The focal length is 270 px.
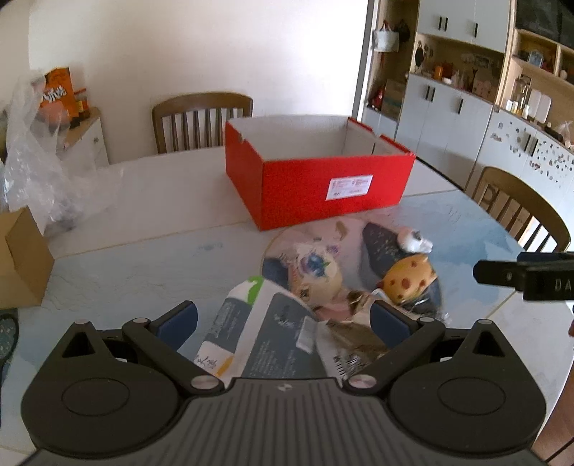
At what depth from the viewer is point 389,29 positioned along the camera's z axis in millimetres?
2205

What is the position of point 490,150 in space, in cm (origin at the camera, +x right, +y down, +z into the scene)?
(162.3, -70.1, 156.0)

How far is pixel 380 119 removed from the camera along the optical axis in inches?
106.25

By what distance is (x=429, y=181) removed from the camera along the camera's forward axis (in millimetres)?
589

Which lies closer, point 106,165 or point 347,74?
point 106,165

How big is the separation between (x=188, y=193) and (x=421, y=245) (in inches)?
15.54

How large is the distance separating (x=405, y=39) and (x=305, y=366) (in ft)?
11.070

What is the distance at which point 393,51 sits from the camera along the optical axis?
233.6 centimetres

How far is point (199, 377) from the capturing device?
6.2cm

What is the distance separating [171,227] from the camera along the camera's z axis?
38.1 centimetres

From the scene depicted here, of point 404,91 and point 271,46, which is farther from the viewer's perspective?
point 404,91

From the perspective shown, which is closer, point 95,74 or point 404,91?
point 95,74

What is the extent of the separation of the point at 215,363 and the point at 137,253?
0.747 feet

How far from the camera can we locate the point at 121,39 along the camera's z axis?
2.377 feet

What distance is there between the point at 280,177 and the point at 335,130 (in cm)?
30.3

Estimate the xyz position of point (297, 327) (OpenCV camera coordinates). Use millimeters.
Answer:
(11, 75, 221)

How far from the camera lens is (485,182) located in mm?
788

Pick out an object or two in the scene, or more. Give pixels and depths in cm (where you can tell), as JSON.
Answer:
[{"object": "brown cardboard box", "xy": [21, 257]}, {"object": "grey-white carton", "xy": [275, 340], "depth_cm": 20.8}, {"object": "white figurine", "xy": [417, 240], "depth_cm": 36.4}, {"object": "blueberry snack packet", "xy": [316, 268], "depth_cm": 28.0}, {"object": "clear plastic bag", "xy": [43, 168]}, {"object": "open red box", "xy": [316, 186], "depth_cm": 36.8}]
